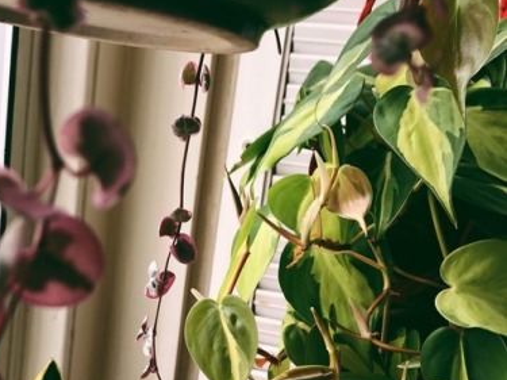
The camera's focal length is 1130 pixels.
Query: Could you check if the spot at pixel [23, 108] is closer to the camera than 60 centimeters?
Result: No
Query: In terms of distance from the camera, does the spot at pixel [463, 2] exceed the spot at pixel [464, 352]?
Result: No
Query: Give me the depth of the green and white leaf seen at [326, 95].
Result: Somewhere near 67.9 centimeters.
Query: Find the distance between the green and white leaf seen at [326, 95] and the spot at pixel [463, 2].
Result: Approximately 11.0 centimeters.
